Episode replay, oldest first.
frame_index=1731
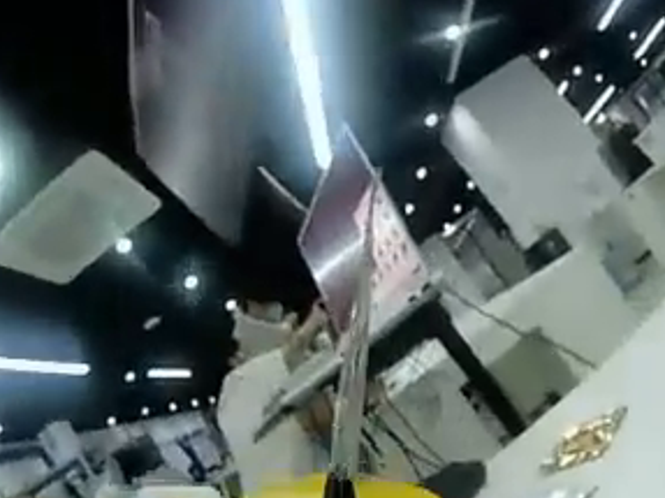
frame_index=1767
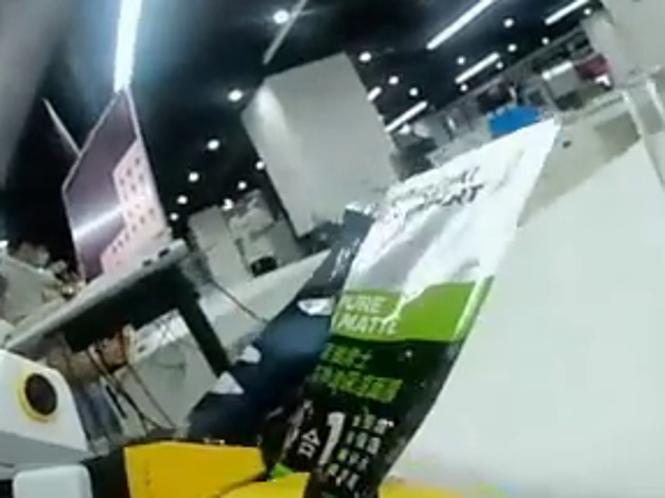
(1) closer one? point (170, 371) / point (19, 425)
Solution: Point (19, 425)
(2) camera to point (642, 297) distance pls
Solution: 0.28 metres
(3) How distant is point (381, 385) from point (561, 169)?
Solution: 2.71 metres
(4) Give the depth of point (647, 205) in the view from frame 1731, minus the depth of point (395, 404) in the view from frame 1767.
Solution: 2.67 metres
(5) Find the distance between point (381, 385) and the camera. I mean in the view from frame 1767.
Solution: 0.11 metres
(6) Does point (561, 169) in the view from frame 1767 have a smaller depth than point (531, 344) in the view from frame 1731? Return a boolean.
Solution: False
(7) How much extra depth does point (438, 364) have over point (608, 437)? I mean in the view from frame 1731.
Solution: 1.43 metres
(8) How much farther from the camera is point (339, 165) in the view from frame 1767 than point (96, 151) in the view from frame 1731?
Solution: 2.45 metres
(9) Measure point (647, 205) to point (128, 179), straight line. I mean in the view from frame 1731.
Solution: 3.31 metres
